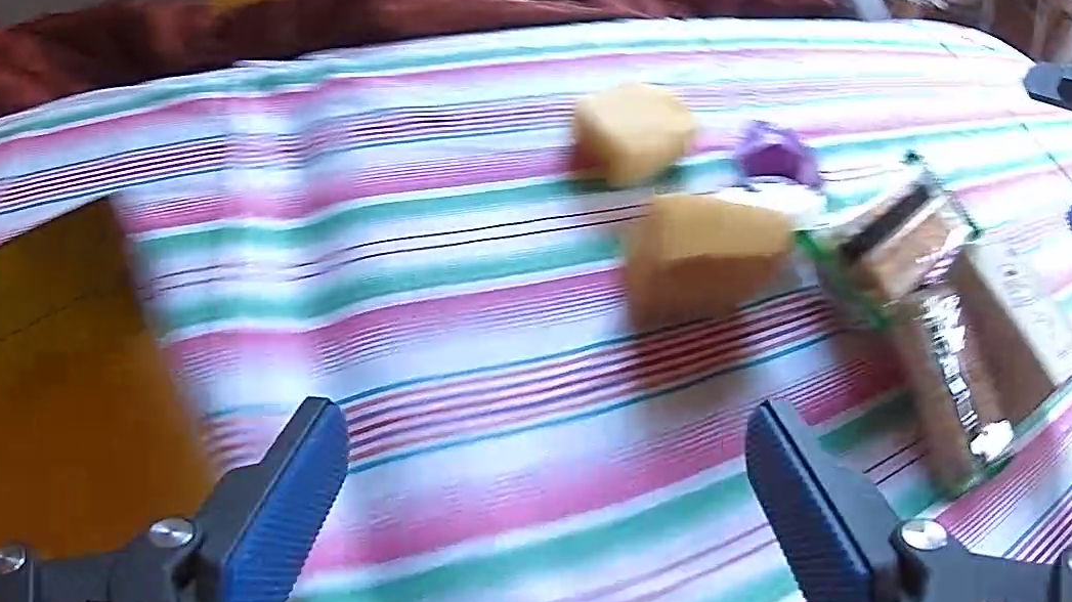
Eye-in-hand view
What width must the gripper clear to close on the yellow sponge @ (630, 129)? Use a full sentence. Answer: The yellow sponge @ (630, 129) has a width of 6.9 cm.
